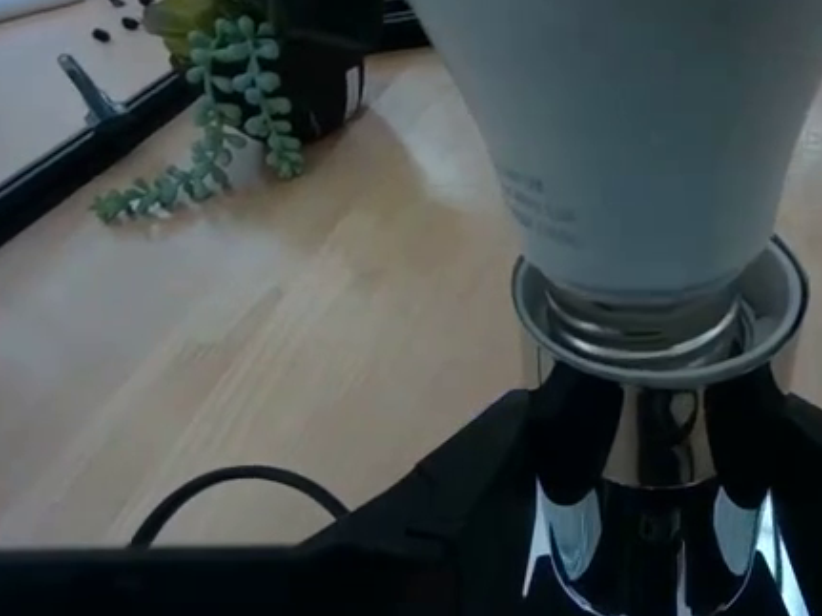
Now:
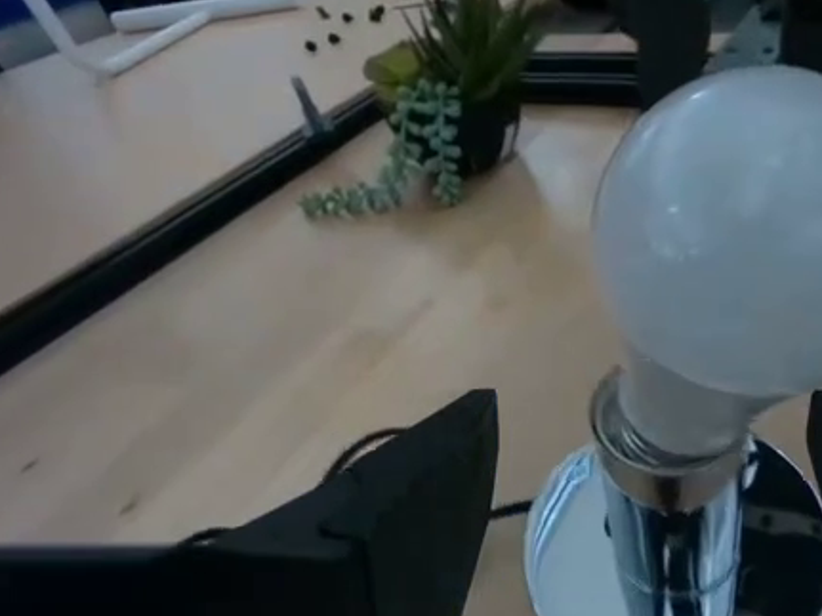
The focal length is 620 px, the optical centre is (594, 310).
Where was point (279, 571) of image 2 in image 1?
on the gripper
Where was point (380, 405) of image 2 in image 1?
[221, 439]
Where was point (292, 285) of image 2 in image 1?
[89, 309]
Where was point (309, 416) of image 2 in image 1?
[119, 477]
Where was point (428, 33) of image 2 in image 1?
out of view
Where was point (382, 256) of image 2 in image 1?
[210, 251]
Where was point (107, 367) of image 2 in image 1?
out of view
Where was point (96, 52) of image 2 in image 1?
out of view
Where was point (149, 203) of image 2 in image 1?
out of view
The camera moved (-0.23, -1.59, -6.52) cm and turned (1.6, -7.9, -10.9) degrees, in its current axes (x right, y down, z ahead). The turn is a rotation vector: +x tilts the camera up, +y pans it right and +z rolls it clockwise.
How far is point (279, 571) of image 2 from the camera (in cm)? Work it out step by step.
Match in image 1: it moves with the camera, so can't triangulate
Estimated depth ≈ 4.7 cm
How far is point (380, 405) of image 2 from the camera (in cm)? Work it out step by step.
Match in image 1: (221, 439)
Lens distortion: small
With the camera's turn undone = (221, 439) rotated by (-1.6, 7.9, 10.9) degrees = (310, 387)
Disparity in x = 310 − 380 = -70 px
Pixels from centre = 310 − 594 = -284 px
Depth = (focal length × move right − pixels from centre × move ahead) ÷ disparity = (620 × (-0.23) − (-284) × (-6.52)) ÷ (-70) = (-142.6 − 1851.68) ÷ (-70) = -1994.28 ÷ (-70) = 28.5 cm
